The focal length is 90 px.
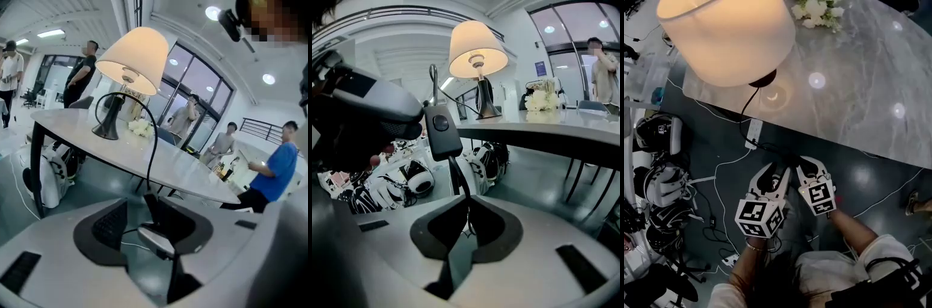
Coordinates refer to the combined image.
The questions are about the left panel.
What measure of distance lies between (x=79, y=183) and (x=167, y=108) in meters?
3.606

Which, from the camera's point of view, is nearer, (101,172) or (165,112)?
(101,172)

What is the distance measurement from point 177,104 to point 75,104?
3.549m

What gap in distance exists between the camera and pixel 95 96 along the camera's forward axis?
7.018 feet

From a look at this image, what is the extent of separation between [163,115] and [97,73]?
2.752m

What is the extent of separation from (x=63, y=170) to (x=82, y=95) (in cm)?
293.6

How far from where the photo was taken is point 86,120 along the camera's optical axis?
0.305m

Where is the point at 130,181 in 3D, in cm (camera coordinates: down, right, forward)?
(37.7, -32.6, 120.7)

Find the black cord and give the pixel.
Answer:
(150, 164)

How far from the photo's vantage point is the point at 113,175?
110.7cm

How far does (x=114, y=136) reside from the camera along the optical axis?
28.0cm

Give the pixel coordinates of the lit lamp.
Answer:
(132, 54)

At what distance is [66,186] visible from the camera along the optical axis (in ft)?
1.704

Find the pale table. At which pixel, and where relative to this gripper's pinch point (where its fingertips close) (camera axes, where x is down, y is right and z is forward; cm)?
[189,171], offset (2.7, 16.3, 28.4)

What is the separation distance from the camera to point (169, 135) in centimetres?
134.1

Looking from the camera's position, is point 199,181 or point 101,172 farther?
point 101,172

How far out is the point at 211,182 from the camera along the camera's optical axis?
449mm

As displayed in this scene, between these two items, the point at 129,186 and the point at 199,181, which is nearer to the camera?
the point at 199,181

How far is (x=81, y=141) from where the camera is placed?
0.580 ft

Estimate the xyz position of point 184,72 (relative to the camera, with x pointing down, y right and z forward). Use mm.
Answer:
(-3193, 1293, 2816)
